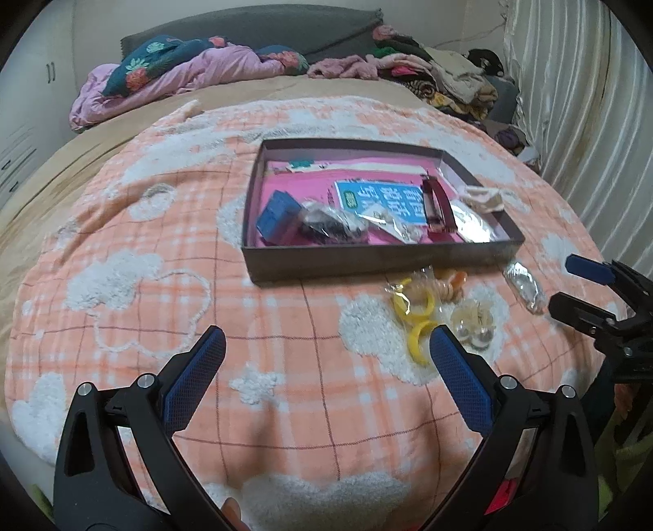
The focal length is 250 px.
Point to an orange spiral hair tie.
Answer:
(449, 284)

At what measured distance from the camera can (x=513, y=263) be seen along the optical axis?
0.779 feet

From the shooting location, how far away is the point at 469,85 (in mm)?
1218

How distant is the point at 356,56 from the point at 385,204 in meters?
1.610

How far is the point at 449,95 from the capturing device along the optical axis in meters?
1.332

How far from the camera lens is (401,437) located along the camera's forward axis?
13.9cm

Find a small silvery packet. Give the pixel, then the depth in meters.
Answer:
(525, 286), 0.220 meters

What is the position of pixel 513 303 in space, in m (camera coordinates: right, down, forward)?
(0.207, 0.048, 0.219)

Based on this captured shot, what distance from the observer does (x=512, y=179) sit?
1.402 feet

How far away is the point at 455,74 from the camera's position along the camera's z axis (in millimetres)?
1214

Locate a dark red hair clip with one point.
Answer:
(437,202)

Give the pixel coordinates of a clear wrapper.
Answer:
(412,315)

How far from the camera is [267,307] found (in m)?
0.196

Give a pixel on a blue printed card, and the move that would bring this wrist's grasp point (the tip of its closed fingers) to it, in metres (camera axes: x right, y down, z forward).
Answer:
[380,196], offset (0.068, -0.114, 0.173)

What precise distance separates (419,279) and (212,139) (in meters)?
0.457

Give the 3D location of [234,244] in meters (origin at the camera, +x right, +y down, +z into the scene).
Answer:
(-0.091, -0.016, 0.241)

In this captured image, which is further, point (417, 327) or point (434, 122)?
point (434, 122)

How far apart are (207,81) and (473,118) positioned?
178.7cm

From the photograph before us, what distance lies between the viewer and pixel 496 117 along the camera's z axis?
133.3 cm

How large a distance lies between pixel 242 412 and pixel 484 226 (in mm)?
311

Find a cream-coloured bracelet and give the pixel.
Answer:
(484, 198)

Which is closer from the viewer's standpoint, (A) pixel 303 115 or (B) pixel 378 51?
(A) pixel 303 115

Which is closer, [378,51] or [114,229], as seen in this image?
[114,229]
